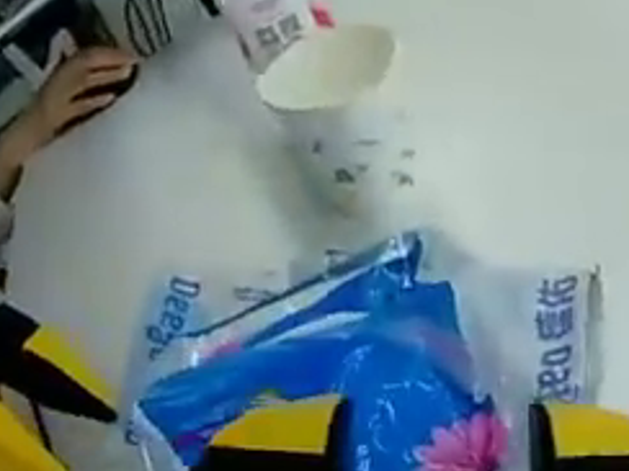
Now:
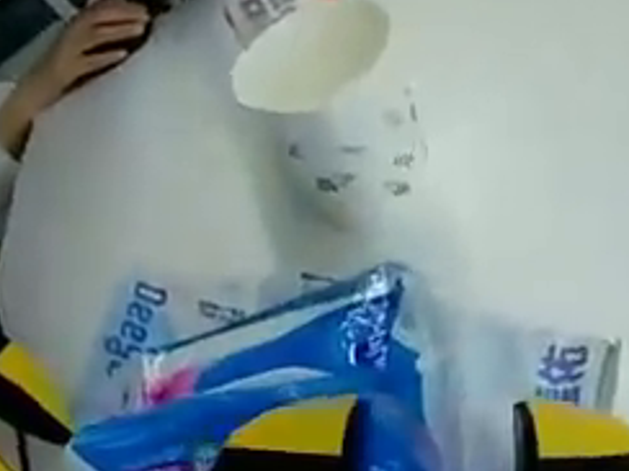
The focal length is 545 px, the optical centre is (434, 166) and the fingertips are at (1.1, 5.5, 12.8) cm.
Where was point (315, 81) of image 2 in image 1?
[339, 86]
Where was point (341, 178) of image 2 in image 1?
[356, 169]
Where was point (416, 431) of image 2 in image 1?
[450, 346]
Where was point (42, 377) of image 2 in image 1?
[79, 361]
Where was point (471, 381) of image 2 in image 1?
[485, 315]
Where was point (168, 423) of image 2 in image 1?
[220, 381]
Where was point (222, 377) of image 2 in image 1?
[267, 340]
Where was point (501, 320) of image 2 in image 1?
[503, 268]
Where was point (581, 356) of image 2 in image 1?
[570, 284]
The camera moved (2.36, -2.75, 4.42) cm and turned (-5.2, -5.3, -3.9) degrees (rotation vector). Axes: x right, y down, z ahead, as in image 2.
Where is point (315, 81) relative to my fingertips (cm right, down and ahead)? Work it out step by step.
Match in image 1: (339, 86)
Lens distortion: small
With the camera's turn undone = (339, 86) rotated by (5.2, 5.3, 3.9) degrees = (396, 31)
Shift in x = 396 − 315 = 81 px
Pixels from centre = 396 − 434 = -38 px
Depth = (focal length × move right − pixels from centre × move ahead) ÷ shift = (545 × 2.36 − (-38) × 4.42) ÷ 81 = (1286.2 − (-167.96)) ÷ 81 = 1454.16 ÷ 81 = 18.0 cm
Right of the camera = (x − centre x) × depth ÷ focal length = (315 − 434) × 18.0 ÷ 545 = -3.9 cm
Down from the camera = (y − centre y) × depth ÷ focal length = (81 − 166) × 18.0 ÷ 545 = -2.8 cm
From the fingertips = (right, down, depth) − fingertips = (-3.9, -2.8, 18.0) − (1.1, 5.5, 12.8) = (-5.0, -8.3, 5.2) cm
Between the fingers? no
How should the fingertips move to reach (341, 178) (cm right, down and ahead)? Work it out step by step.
Match in image 1: (356, 169)
Lens distortion: small
With the camera's turn undone = (356, 169) rotated by (5.2, 5.3, 3.9) degrees = (408, 116)
Shift in x = 408 − 341 = 67 px
Pixels from centre = 408 − 434 = -26 px
Depth = (focal length × move right − pixels from centre × move ahead) ÷ shift = (545 × 2.36 − (-26) × 4.42) ÷ 67 = (1286.2 − (-114.92)) ÷ 67 = 1401.12 ÷ 67 = 20.9 cm
Right of the camera = (x − centre x) × depth ÷ focal length = (341 − 434) × 20.9 ÷ 545 = -3.6 cm
Down from the camera = (y − centre y) × depth ÷ focal length = (178 − 166) × 20.9 ÷ 545 = 0.5 cm
From the fingertips = (right, down, depth) − fingertips = (-3.6, 0.5, 20.9) − (1.1, 5.5, 12.8) = (-4.7, -5.0, 8.1) cm
Between the fingers? no
